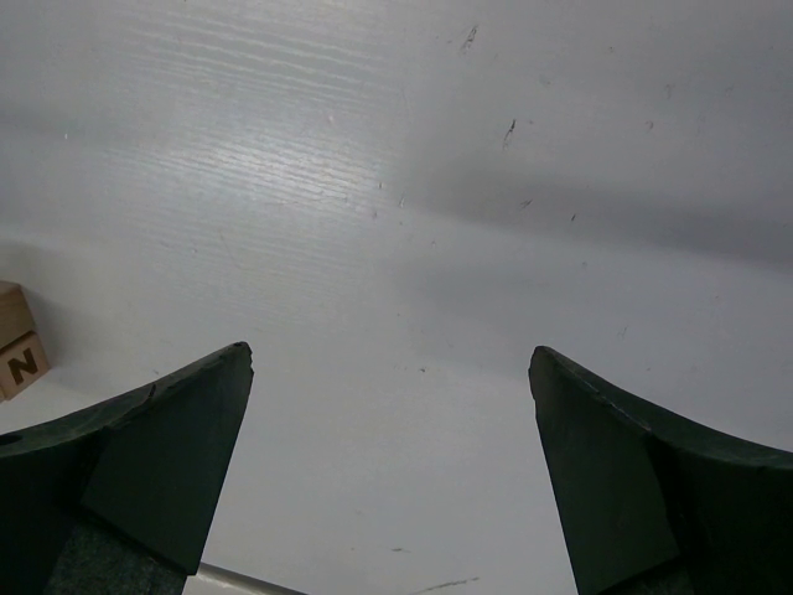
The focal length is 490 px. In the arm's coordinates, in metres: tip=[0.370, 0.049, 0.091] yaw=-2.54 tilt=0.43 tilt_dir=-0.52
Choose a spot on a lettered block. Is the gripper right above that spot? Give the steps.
Lettered block: pixel (19, 358)
Going straight down, the gripper lands at: (430, 254)
Error right in the image ≈ -0.241 m
Error up in the image ≈ -0.079 m
Image right, in the arm's axes = (cos(yaw), sin(yaw)) = (cos(-2.54), sin(-2.54)) = (-0.824, -0.566)
Image up, in the arm's axes = (-sin(yaw), cos(yaw)) = (0.566, -0.824)
Move = error right × image right + error up × image up = -0.241 × (-0.824, -0.566) + (-0.079) × (0.566, -0.824) = (0.154, 0.202) m
Target = tip + move = (0.370, 0.049) + (0.154, 0.202) = (0.524, 0.251) m
Length of the move = √(0.154² + 0.202²) = 0.254 m
Lined up (within 0.02 m)? 0.254 ≥ 0.02, so no
